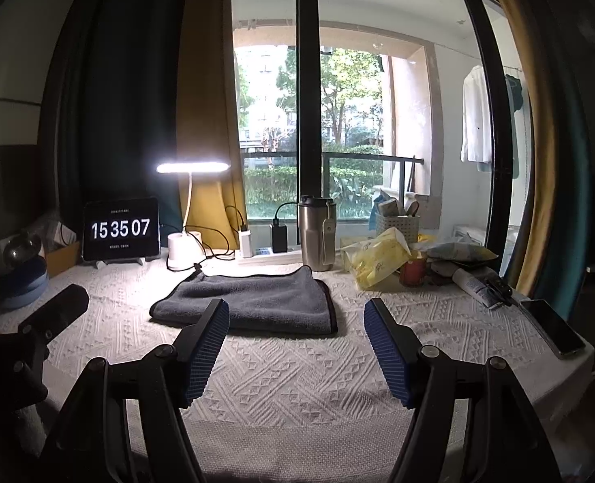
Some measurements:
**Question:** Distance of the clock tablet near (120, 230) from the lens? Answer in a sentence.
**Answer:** In camera coordinates, the clock tablet near (120, 230) has a depth of 572 millimeters.

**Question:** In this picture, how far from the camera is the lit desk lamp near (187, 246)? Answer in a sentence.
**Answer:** Looking through the camera, the lit desk lamp near (187, 246) is about 593 millimeters away.

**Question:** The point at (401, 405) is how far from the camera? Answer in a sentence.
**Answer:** The camera sees the point at (401, 405) at a depth of 198 millimeters.

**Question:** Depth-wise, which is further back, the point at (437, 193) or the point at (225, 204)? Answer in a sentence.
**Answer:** Depth comparison of the point at (437, 193) and the point at (225, 204): the farther is the point at (437, 193).

